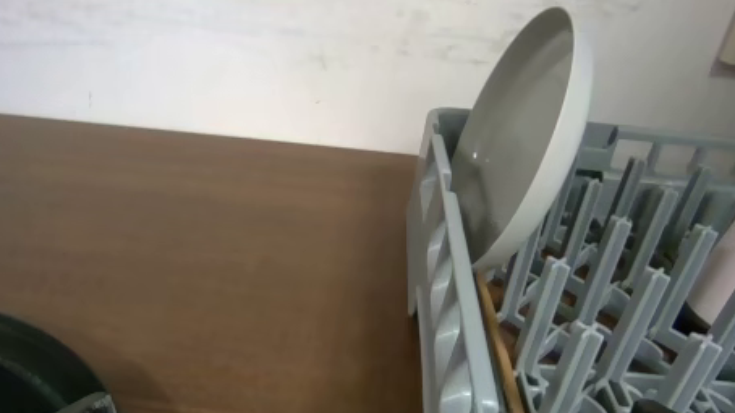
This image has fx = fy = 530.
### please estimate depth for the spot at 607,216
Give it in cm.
43.9 centimetres

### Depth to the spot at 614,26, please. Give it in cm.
53.6 centimetres

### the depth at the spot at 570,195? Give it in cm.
47.6 centimetres

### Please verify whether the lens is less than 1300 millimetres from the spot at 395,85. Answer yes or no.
yes

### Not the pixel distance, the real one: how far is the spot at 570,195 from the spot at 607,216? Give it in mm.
45 millimetres

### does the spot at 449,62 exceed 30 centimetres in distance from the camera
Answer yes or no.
yes

